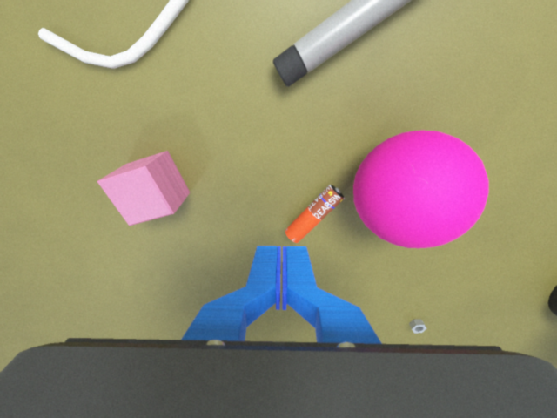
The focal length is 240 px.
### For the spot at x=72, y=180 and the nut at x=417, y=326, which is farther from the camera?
The nut at x=417, y=326.

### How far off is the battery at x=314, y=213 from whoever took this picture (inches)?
Roughly 6.8 inches.

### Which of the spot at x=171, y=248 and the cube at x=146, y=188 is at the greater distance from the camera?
The spot at x=171, y=248.

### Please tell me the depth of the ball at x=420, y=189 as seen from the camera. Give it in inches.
Roughly 4.4 inches.

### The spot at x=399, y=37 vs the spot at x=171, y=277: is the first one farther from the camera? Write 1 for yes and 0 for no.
0

